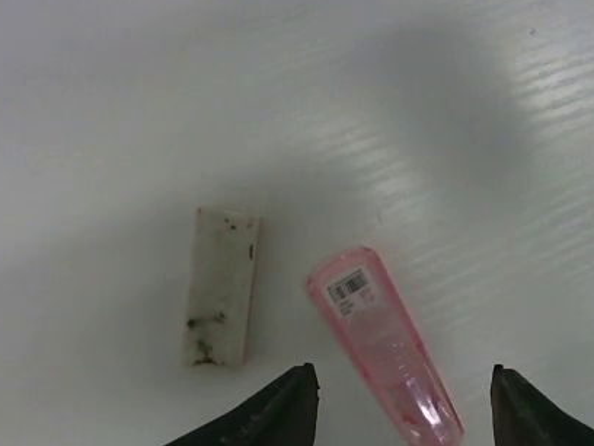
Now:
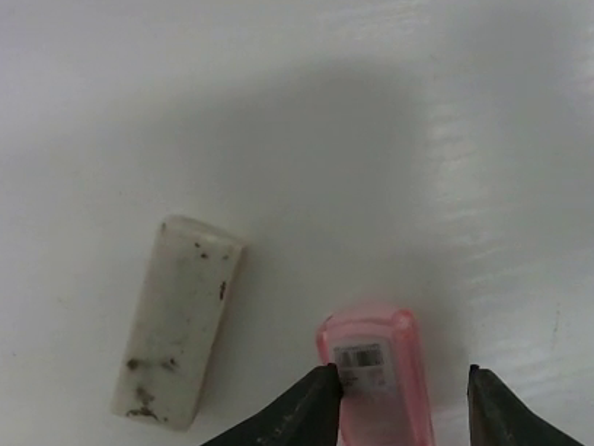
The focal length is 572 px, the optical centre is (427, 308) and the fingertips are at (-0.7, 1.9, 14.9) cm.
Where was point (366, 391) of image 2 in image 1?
[362, 309]
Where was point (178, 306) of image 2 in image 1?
[219, 270]
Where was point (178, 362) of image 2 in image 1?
[226, 315]
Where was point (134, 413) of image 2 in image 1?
[198, 362]
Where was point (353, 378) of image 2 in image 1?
[349, 305]
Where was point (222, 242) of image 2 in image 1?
[244, 215]
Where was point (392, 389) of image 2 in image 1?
[381, 301]
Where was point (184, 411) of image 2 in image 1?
[236, 355]
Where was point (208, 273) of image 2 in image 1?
[238, 240]
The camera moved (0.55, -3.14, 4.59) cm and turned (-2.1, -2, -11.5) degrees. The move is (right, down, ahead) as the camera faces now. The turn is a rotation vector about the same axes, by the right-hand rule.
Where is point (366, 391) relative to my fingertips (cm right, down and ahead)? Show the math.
Match in image 1: (362, 309)
Lens distortion: small
Without the rotation = (362, 309) rotated by (2.1, 2, 11.5) degrees = (385, 277)
Parallax in y = 277 - 391 = -114 px
Pixels from centre = 277 - 308 = -31 px
Depth = (focal length * move down - pixels from centre * move ahead) / parallax = (572 * (-3.14) - (-31) * 4.59) / (-114) = (-1796.08 - (-142.29)) / (-114) = -1653.79 / (-114) = 14.5 cm
Right of the camera = (x - centre x) * depth / focal length = (366 - 427) * 14.5 / 572 = -1.5 cm
Down from the camera = (y - centre y) * depth / focal length = (391 - 308) * 14.5 / 572 = 2.1 cm
Offset = (right, down, depth) - fingertips = (-1.5, 2.1, 14.5) - (-0.7, 1.9, 14.9) = (-0.8, 0.2, -0.4) cm
Is that point where the fingertips would close? yes
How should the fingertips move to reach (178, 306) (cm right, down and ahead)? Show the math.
Match in image 1: (219, 270)
Lens distortion: small
Without the rotation = (219, 270) rotated by (2.1, 2, 11.5) degrees = (254, 211)
Parallax in y = 211 - 306 = -95 px
Pixels from centre = 211 - 308 = -97 px
Depth = (focal length * move down - pixels from centre * move ahead) / parallax = (572 * (-3.14) - (-97) * 4.59) / (-95) = (-1796.08 - (-445.23)) / (-95) = -1350.85 / (-95) = 14.2 cm
Right of the camera = (x - centre x) * depth / focal length = (178 - 427) * 14.2 / 572 = -6.2 cm
Down from the camera = (y - centre y) * depth / focal length = (306 - 308) * 14.2 / 572 = 0.0 cm
Offset = (right, down, depth) - fingertips = (-6.2, 0.0, 14.2) - (-0.7, 1.9, 14.9) = (-5.5, -1.9, -0.7) cm
Is that point where the fingertips would close? no
